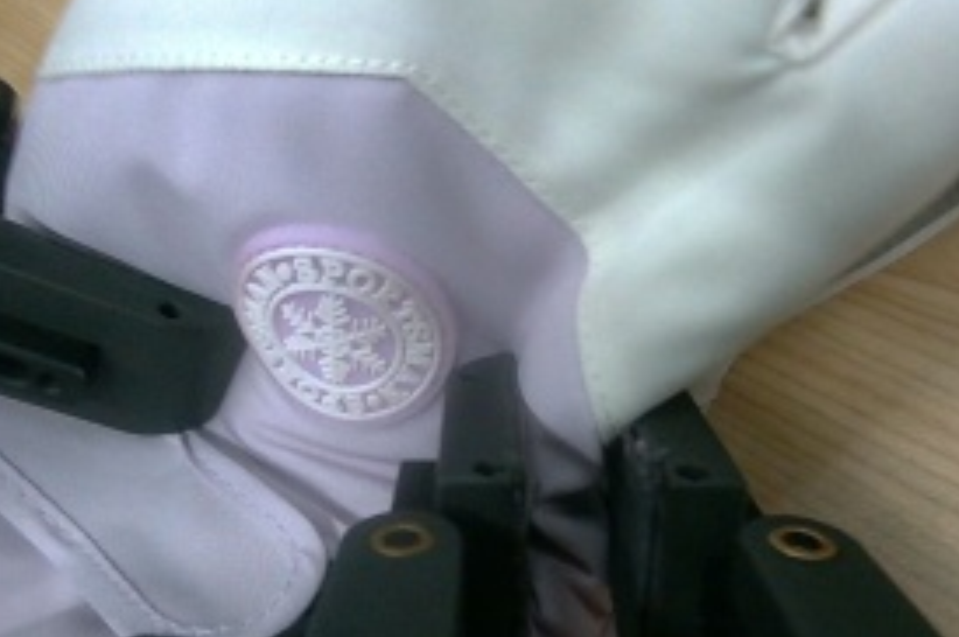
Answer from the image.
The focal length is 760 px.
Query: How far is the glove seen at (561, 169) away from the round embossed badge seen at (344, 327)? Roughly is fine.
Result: ~0.03 m
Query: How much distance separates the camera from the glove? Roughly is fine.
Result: ~0.08 m
